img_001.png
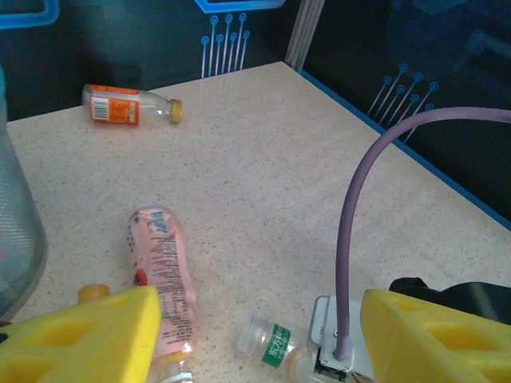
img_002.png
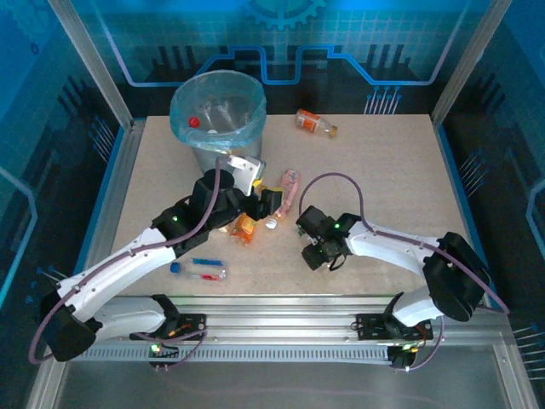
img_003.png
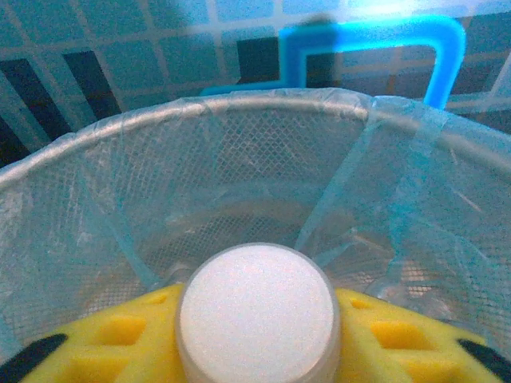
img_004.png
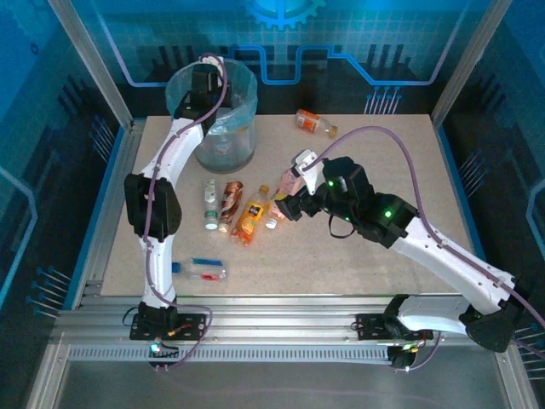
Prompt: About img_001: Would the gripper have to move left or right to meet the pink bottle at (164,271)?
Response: left

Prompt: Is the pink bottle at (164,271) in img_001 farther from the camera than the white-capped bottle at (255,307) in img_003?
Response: yes

